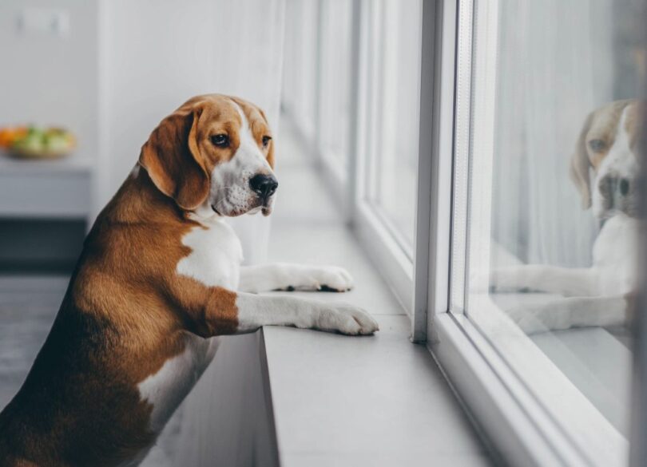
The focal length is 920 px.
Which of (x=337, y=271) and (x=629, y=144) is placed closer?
(x=629, y=144)

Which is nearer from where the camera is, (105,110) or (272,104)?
(272,104)

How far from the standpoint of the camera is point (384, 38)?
8.45 ft

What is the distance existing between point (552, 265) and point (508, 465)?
255 mm

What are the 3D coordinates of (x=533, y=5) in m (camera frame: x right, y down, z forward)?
(0.28, -0.30, 1.20)

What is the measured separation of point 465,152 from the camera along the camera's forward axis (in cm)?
150

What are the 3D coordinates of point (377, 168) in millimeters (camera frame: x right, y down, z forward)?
(154, -185, 2619)

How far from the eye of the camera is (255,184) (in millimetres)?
1514

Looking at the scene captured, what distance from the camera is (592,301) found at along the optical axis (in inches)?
40.6

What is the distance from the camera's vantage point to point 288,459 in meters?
1.15

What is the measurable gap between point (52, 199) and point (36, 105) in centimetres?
53

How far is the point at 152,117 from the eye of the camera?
3496 millimetres

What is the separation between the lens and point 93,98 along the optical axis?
384 cm

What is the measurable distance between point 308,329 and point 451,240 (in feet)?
1.02

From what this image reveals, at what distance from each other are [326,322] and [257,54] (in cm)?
73

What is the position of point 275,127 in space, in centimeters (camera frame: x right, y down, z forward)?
(-10, -23, 203)

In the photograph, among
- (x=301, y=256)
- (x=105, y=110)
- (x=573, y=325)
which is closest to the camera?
(x=573, y=325)

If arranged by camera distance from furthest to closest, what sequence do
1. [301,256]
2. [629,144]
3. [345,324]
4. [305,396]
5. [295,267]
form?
[301,256] → [295,267] → [345,324] → [305,396] → [629,144]

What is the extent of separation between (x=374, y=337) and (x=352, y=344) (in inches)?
2.5

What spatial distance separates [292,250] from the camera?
7.97 ft

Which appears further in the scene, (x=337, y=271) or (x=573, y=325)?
(x=337, y=271)

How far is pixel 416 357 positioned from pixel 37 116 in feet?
9.12

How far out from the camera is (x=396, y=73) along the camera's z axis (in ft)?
8.05
